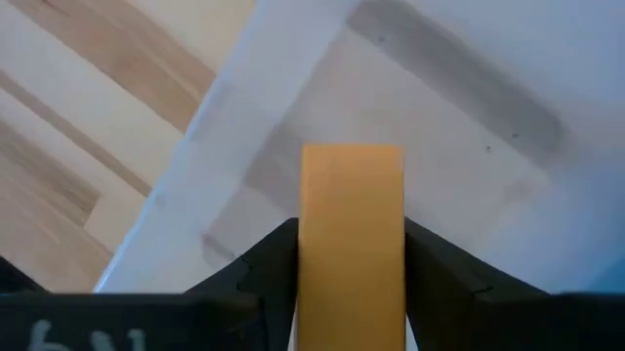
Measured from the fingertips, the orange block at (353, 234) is 0.9 inches away.
